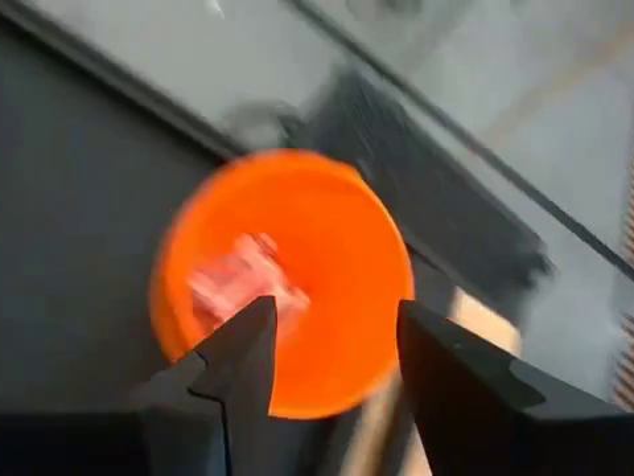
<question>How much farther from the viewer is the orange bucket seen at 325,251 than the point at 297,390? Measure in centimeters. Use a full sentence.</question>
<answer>How much farther the orange bucket seen at 325,251 is than the point at 297,390 from the camera: 7.6 centimetres.</answer>
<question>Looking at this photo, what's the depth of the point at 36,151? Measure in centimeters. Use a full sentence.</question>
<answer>The point at 36,151 has a depth from the camera of 28.8 centimetres.</answer>
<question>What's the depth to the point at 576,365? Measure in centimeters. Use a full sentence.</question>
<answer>The point at 576,365 sits 161.6 centimetres from the camera.</answer>
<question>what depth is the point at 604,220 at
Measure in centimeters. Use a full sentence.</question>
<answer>Looking through the camera, the point at 604,220 is about 206.6 centimetres away.</answer>
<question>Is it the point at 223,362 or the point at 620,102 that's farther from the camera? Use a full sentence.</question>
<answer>Checking the point at 223,362 against the point at 620,102, the farther from the camera turns out to be the point at 620,102.</answer>
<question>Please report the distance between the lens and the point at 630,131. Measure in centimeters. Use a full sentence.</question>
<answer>The z-distance from the camera to the point at 630,131 is 238.6 centimetres.</answer>
